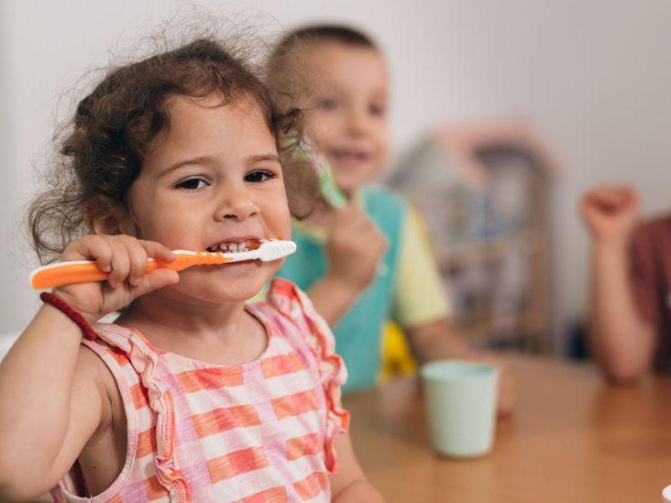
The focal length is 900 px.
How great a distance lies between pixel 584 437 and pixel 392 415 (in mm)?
241

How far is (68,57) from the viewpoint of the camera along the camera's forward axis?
190 cm

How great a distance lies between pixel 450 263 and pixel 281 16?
89cm

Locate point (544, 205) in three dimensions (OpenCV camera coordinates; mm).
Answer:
(690, -152, 2968)

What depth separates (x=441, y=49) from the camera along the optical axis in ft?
9.03

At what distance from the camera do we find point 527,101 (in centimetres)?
310

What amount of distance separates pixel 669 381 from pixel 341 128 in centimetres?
60

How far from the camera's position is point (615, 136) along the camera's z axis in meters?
3.13

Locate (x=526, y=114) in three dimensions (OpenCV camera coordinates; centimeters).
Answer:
(66, -47, 310)

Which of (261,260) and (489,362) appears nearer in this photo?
(261,260)

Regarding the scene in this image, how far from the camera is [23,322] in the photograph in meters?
2.00

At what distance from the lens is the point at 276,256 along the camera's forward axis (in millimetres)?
715

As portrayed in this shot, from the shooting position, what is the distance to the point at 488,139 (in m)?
2.77

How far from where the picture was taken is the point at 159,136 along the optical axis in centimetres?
70

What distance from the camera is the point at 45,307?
0.61 meters

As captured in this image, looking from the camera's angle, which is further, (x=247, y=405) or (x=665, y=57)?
(x=665, y=57)

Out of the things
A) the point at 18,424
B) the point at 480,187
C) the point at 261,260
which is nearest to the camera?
the point at 18,424

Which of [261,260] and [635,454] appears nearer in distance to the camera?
[261,260]

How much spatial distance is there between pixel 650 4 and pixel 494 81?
0.61 meters

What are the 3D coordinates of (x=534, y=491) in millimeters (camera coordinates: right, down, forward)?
(188, 227, 848)

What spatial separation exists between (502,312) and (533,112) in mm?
745

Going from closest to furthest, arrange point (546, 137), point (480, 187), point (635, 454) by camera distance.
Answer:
point (635, 454), point (480, 187), point (546, 137)

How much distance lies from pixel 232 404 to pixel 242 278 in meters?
0.10
